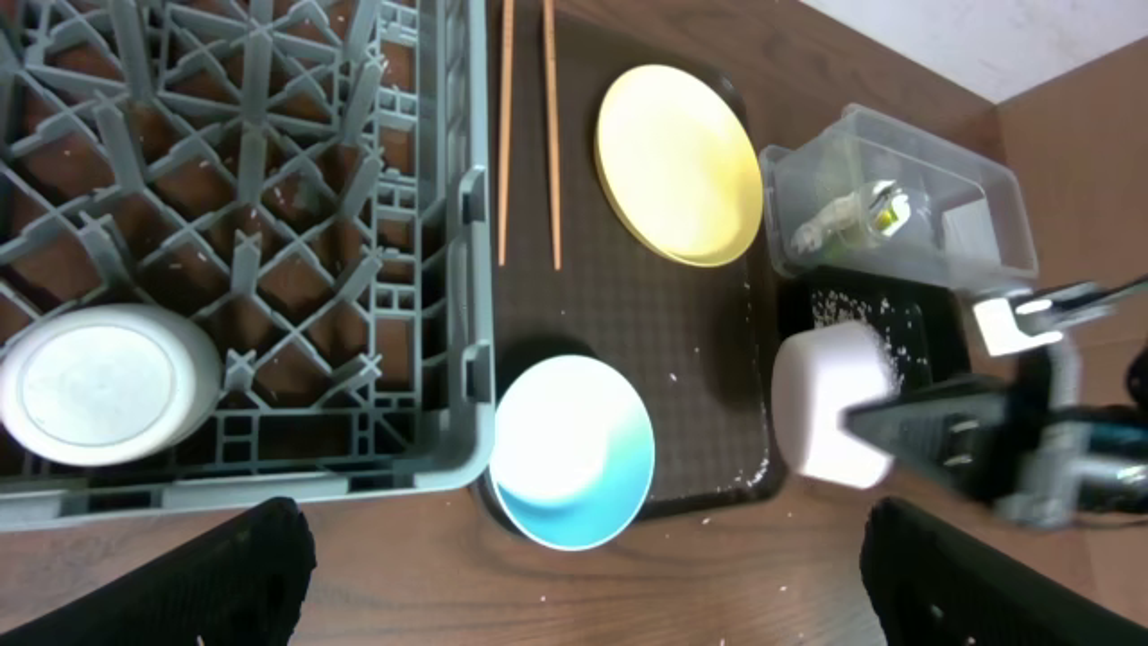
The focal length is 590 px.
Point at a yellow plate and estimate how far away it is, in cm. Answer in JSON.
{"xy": [678, 173], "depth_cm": 52.0}
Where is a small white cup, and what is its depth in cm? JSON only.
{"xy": [110, 374], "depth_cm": 21.0}
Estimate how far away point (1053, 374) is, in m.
0.311
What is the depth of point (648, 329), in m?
0.473
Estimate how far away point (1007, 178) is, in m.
0.676
